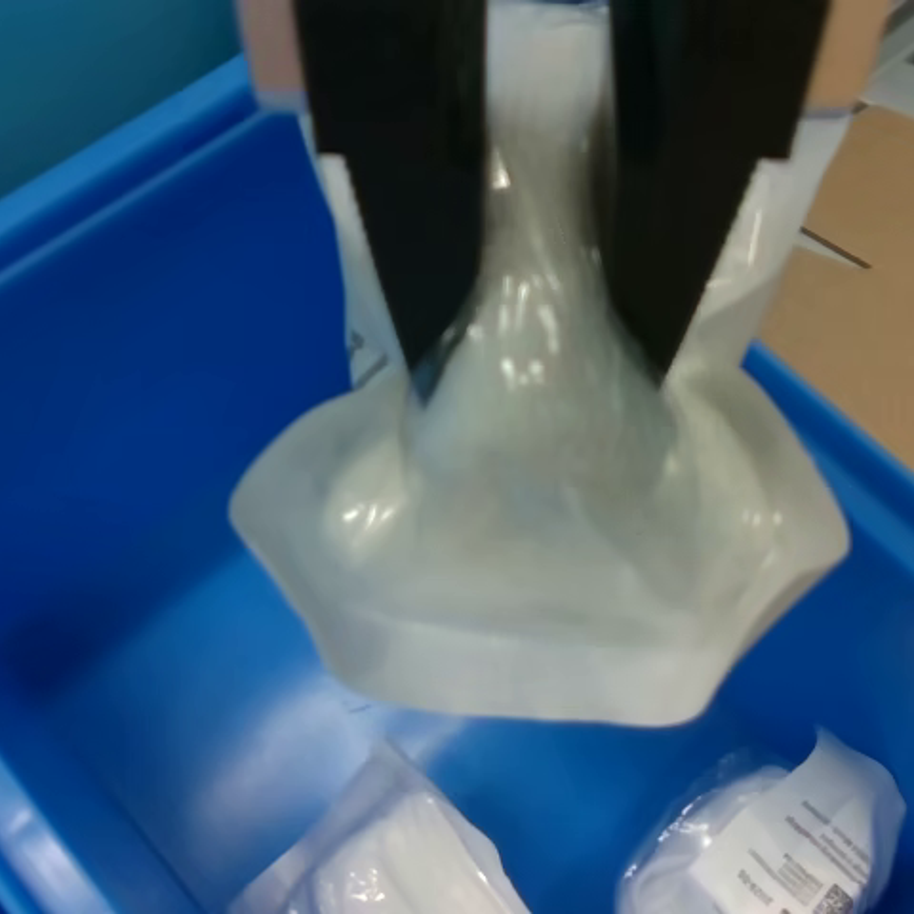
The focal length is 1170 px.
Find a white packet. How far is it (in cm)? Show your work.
Position in the image: (768, 838)
Endpoints: (671, 822), (901, 822)
Apparent size = 901 - 671 = 230 px
Actual size ≈ 5.0 cm
Depth = focal length * actual size / apparent size = 1170 * 5.0 / 230 = 25.4 cm
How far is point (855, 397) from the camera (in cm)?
37.9
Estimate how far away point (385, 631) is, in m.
0.115
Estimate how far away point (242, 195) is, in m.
0.248
